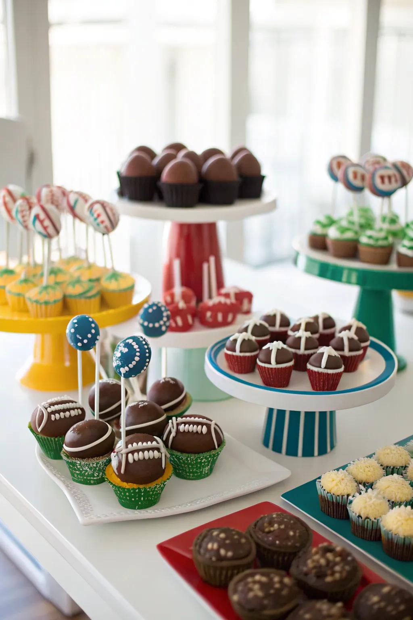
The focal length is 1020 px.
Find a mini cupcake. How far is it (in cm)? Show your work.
Location: (138, 471)
Endpoints: (132, 510), (145, 433)
Span in the image = √((145 - 132)² + (510 - 433)²) = 78 px
True span ≈ 8.1 cm
Distance = focal length · true span / span in the image = 1020 · 8.1 / 78 = 105.9 cm
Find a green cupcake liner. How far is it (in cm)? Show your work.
Location: (138, 495)
Endpoints: (116, 496), (161, 493)
Span in the image = √((161 - 116)² + (496 - 493)²) = 45 px
True span ≈ 4.7 cm
Distance = focal length · true span / span in the image = 1020 · 4.7 / 45 = 106.5 cm
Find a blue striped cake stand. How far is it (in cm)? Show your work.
Location: (301, 403)
Endpoints: (216, 386), (393, 386)
Span in the image = 393 - 216 = 177 px
True span ≈ 20.9 cm
Distance = focal length · true span / span in the image = 1020 · 20.9 / 177 = 120.4 cm
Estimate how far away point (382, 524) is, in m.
1.014
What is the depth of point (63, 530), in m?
1.071
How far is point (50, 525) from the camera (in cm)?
108.2
